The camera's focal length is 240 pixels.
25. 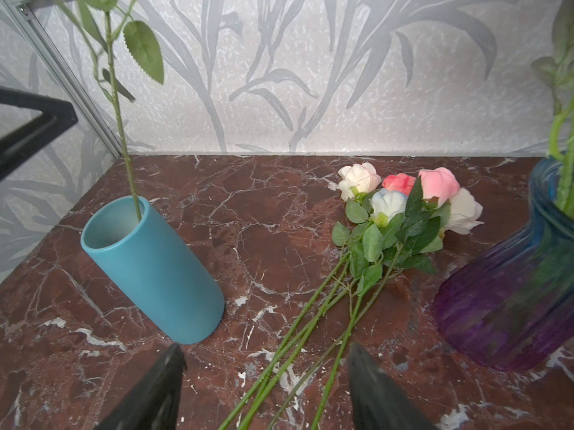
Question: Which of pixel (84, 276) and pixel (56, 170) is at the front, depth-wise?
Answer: pixel (84, 276)

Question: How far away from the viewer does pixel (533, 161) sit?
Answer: 517 mm

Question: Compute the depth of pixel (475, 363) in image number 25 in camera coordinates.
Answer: 318 mm

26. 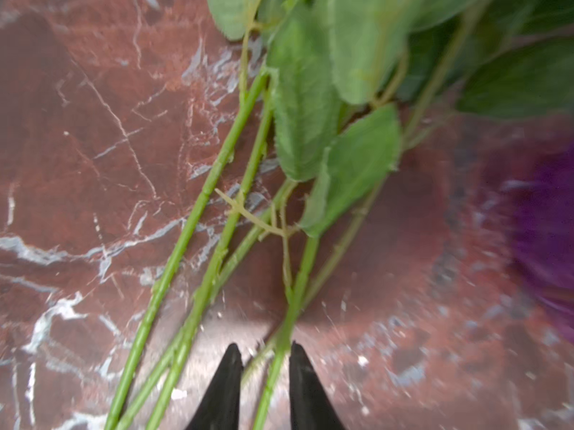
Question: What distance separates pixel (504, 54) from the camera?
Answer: 94 mm

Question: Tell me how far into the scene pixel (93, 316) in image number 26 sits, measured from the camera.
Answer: 117 mm

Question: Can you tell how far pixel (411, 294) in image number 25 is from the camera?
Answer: 375 mm

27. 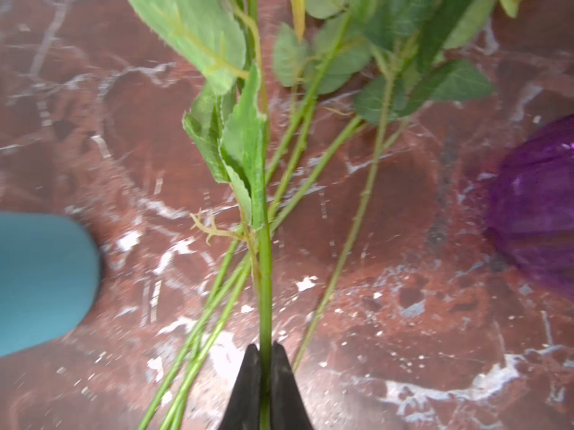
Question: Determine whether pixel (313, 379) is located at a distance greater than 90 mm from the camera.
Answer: yes

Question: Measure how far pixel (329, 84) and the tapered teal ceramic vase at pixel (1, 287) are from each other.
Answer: 255 mm

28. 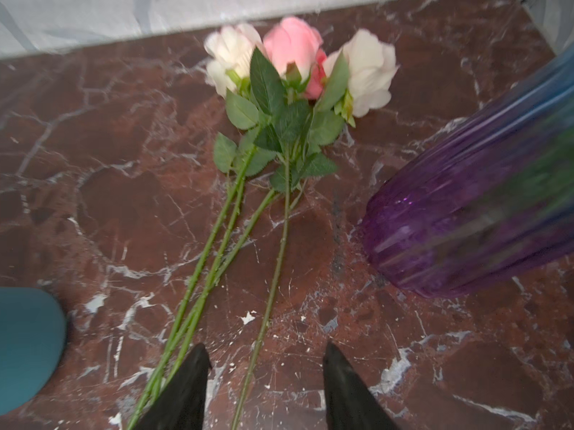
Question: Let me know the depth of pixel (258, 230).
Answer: 257 mm

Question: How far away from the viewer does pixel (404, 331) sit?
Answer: 228 mm

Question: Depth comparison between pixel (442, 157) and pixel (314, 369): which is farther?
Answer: pixel (314, 369)

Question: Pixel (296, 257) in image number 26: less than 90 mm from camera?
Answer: no

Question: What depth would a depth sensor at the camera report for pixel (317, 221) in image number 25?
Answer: 479 mm

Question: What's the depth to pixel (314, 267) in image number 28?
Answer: 245 mm

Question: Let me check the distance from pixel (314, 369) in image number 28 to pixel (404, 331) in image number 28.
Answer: 87 mm

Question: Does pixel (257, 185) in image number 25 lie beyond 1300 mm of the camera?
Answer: no

